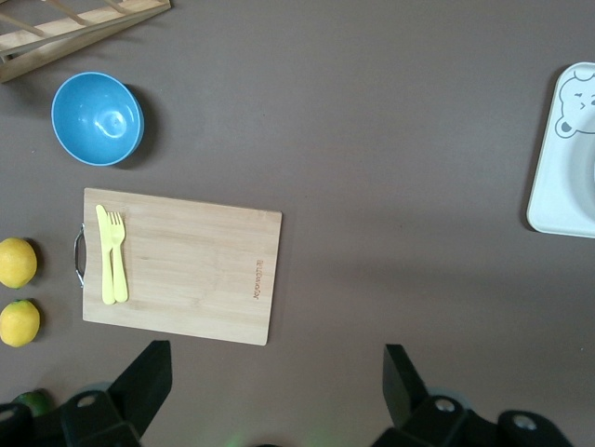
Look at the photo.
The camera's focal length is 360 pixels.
The width across the cutting board at [201, 260] works out to thirty-two centimetres.
Along the camera's viewing axis, the cutting board at [201, 260] is sixty-one centimetres out.
